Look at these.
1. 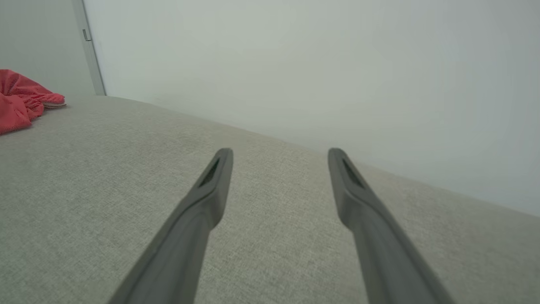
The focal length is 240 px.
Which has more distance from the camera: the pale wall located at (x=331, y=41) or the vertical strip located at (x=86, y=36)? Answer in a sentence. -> Comparing the pale wall located at (x=331, y=41) and the vertical strip located at (x=86, y=36), the more distant object is the vertical strip.
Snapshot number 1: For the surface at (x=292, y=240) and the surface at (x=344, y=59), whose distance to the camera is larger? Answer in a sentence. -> For the surface at (x=292, y=240) versus the surface at (x=344, y=59), the deeper object is the surface at (x=344, y=59).
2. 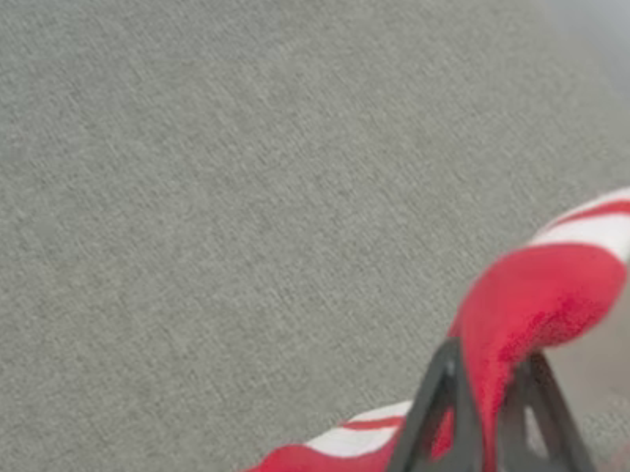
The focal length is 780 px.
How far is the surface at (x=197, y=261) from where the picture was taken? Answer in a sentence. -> In this image, the depth of the surface at (x=197, y=261) is roughly 12.8 in.
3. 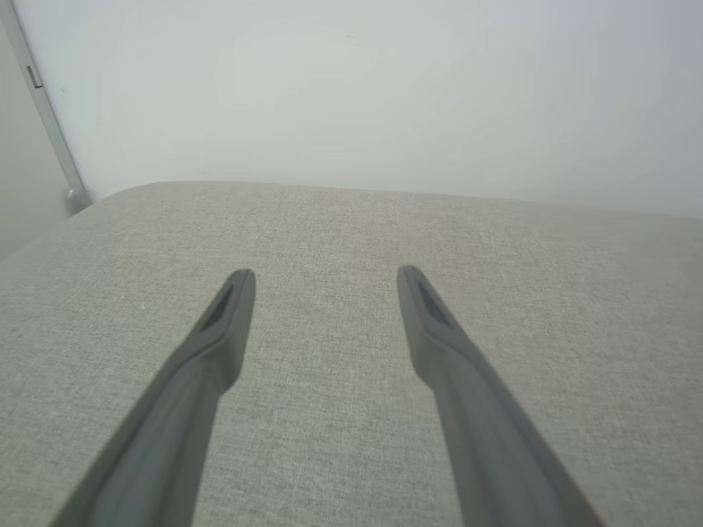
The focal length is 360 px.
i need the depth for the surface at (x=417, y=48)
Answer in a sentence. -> The range from the camera to the surface at (x=417, y=48) is 20.0 in.
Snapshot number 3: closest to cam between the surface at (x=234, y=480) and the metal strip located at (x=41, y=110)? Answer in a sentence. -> For the surface at (x=234, y=480) versus the metal strip located at (x=41, y=110), closer to the camera is the surface at (x=234, y=480).
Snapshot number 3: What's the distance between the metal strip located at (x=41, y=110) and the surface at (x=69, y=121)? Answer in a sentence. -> The Euclidean distance from the metal strip located at (x=41, y=110) to the surface at (x=69, y=121) measures 1.8 in.
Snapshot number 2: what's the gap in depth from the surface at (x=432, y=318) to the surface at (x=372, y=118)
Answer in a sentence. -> The extra depth of the surface at (x=372, y=118) over the surface at (x=432, y=318) is 2.0 in.
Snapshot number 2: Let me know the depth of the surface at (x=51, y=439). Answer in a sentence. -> The camera sees the surface at (x=51, y=439) at a depth of 11.4 in.
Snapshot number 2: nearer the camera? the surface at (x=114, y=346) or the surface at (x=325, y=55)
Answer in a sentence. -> Comparing the surface at (x=114, y=346) with the surface at (x=325, y=55), the nearer to the camera is the surface at (x=114, y=346).
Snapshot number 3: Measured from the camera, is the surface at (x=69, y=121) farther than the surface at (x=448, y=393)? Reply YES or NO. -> YES.
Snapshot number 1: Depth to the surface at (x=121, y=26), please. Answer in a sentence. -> The camera is separated from the surface at (x=121, y=26) by 28.0 in.
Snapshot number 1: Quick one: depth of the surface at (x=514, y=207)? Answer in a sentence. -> The distance from the camera to the surface at (x=514, y=207) is 16.4 in.
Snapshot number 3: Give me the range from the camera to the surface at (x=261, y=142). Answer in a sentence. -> The camera is separated from the surface at (x=261, y=142) by 24.4 in.
